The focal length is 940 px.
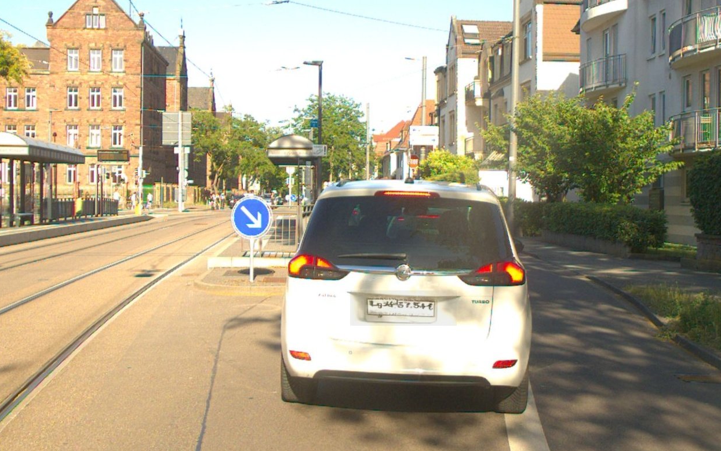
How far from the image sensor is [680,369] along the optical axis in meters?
8.99

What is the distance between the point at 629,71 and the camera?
114 feet

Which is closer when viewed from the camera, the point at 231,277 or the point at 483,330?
the point at 483,330

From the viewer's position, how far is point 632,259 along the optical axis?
2252cm

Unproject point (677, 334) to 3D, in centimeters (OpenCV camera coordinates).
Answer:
(372, 121, 1100)

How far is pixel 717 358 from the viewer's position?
944cm

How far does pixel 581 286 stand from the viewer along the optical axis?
16868mm

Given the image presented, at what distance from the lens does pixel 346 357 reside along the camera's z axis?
6.25 meters

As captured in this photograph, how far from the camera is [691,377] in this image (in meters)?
8.67

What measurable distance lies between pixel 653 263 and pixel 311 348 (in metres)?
16.6

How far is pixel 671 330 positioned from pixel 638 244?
41.9 ft

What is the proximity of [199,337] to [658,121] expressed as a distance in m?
26.9

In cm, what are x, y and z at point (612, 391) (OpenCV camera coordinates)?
(208, 130, 773)

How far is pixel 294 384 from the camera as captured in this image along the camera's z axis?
6683 mm

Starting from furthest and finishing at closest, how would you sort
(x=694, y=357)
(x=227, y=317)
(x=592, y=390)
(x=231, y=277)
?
(x=231, y=277), (x=227, y=317), (x=694, y=357), (x=592, y=390)

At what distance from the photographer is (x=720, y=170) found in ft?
59.0

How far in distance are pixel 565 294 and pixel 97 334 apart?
806 cm

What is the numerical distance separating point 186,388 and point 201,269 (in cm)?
1152

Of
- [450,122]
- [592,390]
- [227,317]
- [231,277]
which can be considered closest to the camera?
[592,390]

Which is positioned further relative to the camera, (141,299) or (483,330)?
(141,299)

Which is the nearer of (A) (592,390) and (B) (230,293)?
(A) (592,390)

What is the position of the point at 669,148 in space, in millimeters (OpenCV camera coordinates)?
(9134, -2157, 27540)

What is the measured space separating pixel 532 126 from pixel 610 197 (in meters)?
7.25
